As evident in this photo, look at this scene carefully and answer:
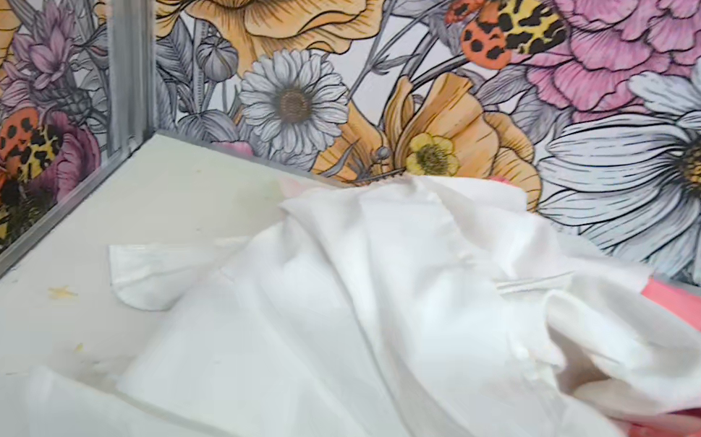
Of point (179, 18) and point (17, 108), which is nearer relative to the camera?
point (17, 108)

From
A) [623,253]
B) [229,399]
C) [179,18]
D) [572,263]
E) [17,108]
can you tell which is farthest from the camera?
[623,253]

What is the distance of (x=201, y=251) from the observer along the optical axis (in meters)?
0.415

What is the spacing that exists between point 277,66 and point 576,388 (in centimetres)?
42.5

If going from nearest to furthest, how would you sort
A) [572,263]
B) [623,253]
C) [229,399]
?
1. [229,399]
2. [572,263]
3. [623,253]

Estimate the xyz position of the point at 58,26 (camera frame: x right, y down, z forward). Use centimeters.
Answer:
(-27.2, -16.7, 42.1)

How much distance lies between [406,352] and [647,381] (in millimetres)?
95

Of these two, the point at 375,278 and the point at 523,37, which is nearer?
the point at 375,278

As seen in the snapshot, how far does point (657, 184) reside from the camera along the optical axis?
54.6 cm

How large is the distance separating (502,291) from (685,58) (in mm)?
382

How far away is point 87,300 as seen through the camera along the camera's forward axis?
35.0 centimetres

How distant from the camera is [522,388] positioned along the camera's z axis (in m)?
0.191

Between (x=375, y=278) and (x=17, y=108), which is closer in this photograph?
(x=375, y=278)

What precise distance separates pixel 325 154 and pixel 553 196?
258 mm

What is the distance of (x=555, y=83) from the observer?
50.7 cm

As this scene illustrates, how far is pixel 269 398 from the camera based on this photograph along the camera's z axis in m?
0.211

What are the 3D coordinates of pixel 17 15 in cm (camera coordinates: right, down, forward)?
(-27.4, -15.6, 36.8)

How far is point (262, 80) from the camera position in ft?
1.807

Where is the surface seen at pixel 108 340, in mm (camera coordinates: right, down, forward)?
(-173, 81, 329)

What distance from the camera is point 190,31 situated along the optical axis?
533 millimetres

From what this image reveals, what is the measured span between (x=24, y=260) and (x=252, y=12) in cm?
32.2

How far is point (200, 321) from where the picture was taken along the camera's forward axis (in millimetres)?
231

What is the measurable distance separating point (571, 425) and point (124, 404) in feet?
0.552
